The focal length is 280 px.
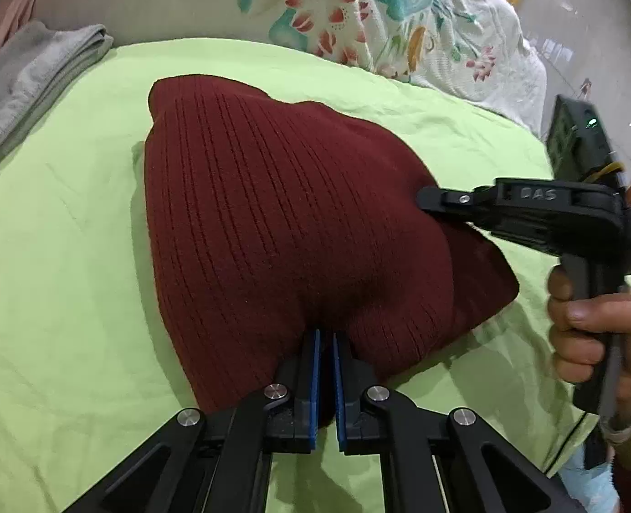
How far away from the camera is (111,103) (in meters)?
0.234

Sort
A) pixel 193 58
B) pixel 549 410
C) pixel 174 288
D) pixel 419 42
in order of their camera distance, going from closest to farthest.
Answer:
pixel 174 288, pixel 549 410, pixel 193 58, pixel 419 42

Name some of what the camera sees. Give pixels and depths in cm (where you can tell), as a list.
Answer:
- folded grey garment (14, 91)
- green bedsheet (55, 287)
- dark red ribbed knit sweater (265, 215): 11.1 cm
- floral quilt (374, 18)

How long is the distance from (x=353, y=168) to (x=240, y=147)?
0.189 feet

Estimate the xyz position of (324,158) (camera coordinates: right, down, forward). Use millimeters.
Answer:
(4, -49, 136)

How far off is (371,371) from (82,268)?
17.2 centimetres

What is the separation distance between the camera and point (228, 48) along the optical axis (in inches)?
14.46

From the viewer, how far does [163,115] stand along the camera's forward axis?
0.481ft

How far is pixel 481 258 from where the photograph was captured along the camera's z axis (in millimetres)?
180

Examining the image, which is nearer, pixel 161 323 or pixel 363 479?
pixel 363 479

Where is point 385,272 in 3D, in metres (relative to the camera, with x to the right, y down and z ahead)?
(0.032, 0.007, 0.127)

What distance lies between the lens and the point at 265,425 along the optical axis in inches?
2.50

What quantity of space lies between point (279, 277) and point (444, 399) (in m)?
0.130

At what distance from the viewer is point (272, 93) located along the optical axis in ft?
1.077

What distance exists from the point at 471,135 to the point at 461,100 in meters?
0.229

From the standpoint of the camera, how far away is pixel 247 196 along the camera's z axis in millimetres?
114

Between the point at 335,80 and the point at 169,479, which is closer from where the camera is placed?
the point at 169,479

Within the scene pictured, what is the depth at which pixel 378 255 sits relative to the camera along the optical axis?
0.409 ft
